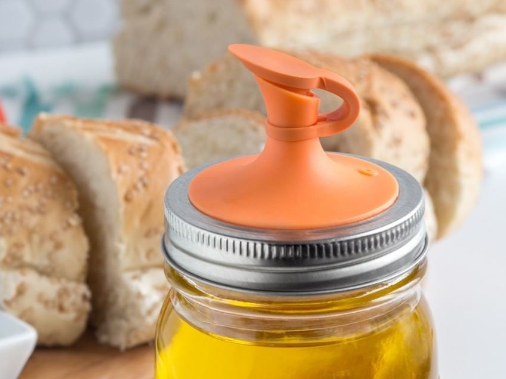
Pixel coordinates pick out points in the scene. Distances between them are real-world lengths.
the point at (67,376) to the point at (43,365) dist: 1.2 cm
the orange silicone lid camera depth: 40.4 cm
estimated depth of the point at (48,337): 55.3 cm
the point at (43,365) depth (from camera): 54.6 cm
